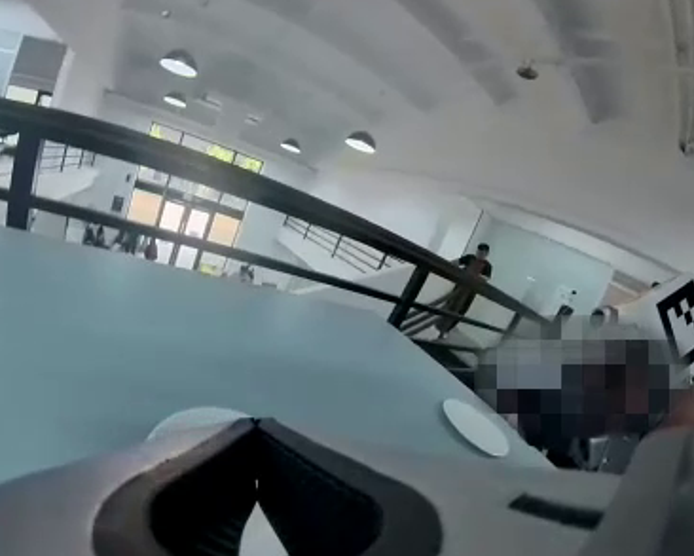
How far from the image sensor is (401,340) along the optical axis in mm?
863

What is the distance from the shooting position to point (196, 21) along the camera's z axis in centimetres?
353.0

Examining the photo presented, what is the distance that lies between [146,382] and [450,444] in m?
0.46

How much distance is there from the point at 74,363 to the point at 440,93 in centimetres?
586.0

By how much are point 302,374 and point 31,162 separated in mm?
797

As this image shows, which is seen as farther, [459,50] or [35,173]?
[459,50]

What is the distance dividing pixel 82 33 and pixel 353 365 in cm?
576.0

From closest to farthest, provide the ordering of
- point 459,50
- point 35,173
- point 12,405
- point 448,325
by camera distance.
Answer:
point 12,405, point 35,173, point 459,50, point 448,325

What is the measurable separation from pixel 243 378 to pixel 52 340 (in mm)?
244

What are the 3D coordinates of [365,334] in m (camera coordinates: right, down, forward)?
(0.049, 0.145, 0.752)

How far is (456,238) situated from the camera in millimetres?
6162

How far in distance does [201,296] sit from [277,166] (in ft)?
25.13

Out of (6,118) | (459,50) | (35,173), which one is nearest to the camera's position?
(6,118)

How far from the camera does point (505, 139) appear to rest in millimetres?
4294

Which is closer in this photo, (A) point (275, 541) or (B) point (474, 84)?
(A) point (275, 541)

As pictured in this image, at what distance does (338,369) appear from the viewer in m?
0.51

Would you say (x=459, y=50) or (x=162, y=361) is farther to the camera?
(x=459, y=50)

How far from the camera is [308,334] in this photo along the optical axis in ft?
1.92

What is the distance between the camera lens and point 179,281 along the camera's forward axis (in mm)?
502

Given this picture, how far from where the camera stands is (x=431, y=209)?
17.314ft

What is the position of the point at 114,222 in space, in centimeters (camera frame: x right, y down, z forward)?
(-56.8, -14.5, 55.3)

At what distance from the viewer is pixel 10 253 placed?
0.836ft

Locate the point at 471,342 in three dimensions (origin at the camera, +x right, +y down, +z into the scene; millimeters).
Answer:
(2479, 1236, 5764)
